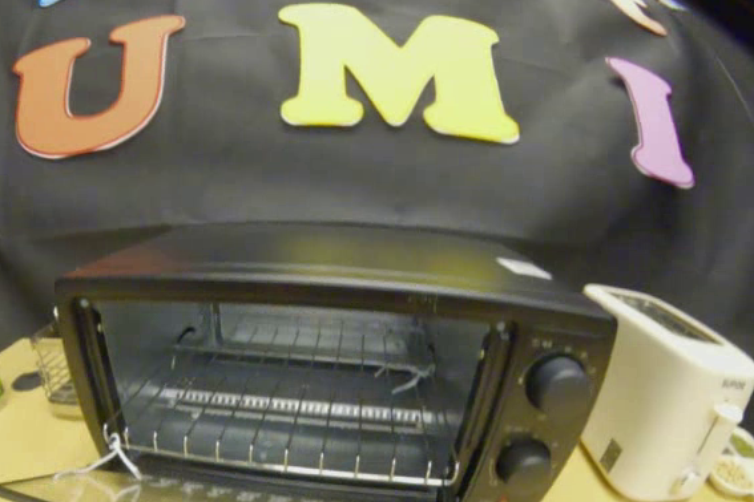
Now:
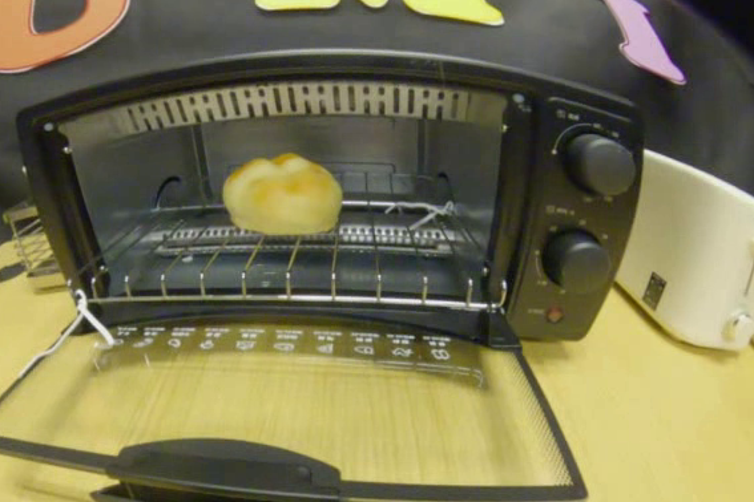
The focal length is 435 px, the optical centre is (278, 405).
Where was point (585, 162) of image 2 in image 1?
[546, 391]
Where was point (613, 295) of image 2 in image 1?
[574, 458]
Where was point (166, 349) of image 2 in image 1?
[179, 495]
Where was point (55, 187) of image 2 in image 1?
[88, 362]
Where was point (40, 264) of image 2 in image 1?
[60, 387]
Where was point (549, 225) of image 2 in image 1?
[506, 440]
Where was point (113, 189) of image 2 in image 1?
[137, 355]
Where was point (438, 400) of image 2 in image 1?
out of view
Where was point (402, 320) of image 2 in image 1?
out of view
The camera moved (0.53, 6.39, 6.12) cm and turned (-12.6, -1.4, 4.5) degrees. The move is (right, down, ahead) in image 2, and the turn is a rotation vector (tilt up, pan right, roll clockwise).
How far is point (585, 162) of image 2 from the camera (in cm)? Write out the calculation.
In image 1: (546, 391)
Lens distortion: too large to triangulate
Depth: about 12.7 cm
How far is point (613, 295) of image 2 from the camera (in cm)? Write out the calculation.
In image 1: (574, 458)
Lens distortion: too large to triangulate
Depth: about 29.8 cm
